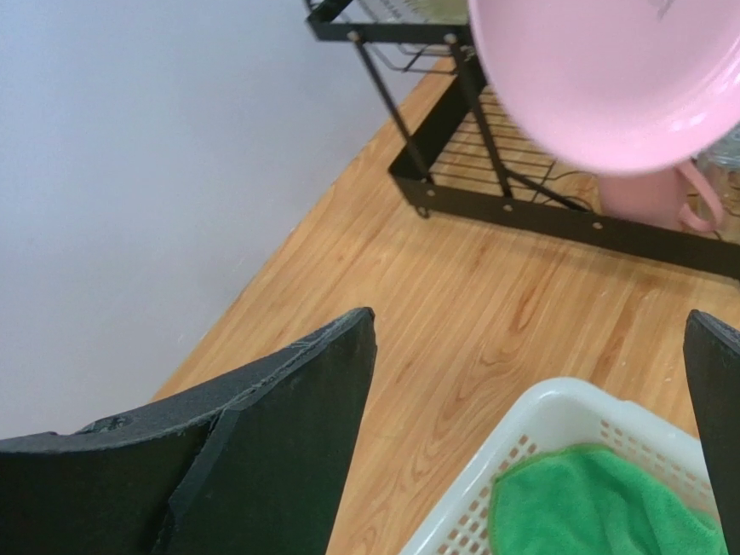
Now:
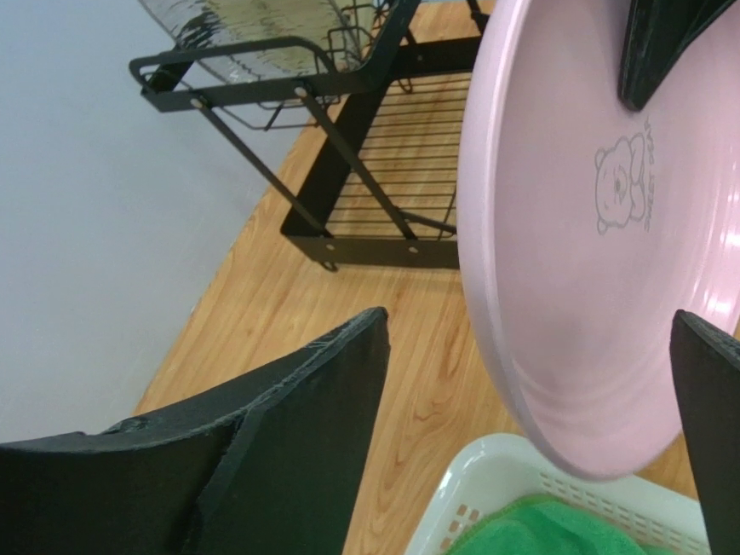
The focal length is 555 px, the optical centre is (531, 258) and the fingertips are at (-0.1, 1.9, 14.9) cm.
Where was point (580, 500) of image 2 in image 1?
[634, 454]
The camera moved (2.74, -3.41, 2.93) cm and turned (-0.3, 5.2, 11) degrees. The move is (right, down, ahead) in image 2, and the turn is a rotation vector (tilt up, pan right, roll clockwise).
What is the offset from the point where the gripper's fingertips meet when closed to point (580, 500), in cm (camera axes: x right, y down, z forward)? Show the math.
In image 1: (634, 454)
Lens distortion: small
Corrected for the turn = (634, 454) rotated by (0.3, -5.2, -11) degrees = (617, 430)
Shift in y = 430 - 500 = -70 px
Pixels from centre = 430 - 258 = 172 px
Depth = (focal length * move down - pixels from centre * move ahead) / shift = (555 * (-3.41) - 172 * 2.93) / (-70) = (-1892.55 - 503.96) / (-70) = -2396.51 / (-70) = 34.2 cm
Right of the camera = (x - centre x) * depth / focal length = (580 - 531) * 34.2 / 555 = 3.0 cm
Down from the camera = (y - centre y) * depth / focal length = (500 - 258) * 34.2 / 555 = 14.9 cm
From the fingertips = (right, down, depth) - fingertips = (3.0, 14.9, 34.2) - (-0.1, 1.9, 14.9) = (3.1, 13.0, 19.3) cm
Between the fingers? no
